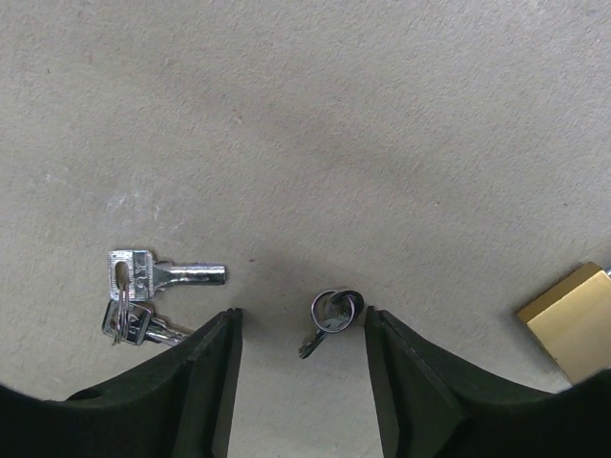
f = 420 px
**If the wrist camera were rolled a half turn about its viewing axis before the shot, which side of the brass padlock would the key at <154, 276> appear on, right or left?**
right

**Interpolating halfway from the brass padlock toward the key at <154, 276>, is the new point to the left or right of where you started?**
left

